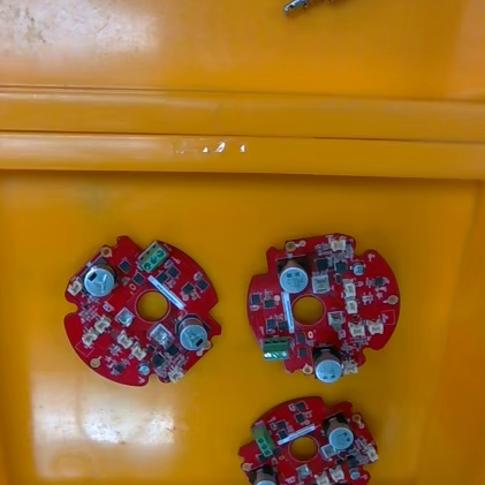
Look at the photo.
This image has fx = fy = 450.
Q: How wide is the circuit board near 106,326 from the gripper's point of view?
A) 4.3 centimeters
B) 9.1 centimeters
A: B
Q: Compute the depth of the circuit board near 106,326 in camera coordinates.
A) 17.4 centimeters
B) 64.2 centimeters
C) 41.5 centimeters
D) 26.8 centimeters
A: D
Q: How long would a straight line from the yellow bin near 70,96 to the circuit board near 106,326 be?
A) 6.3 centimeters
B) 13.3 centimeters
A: B
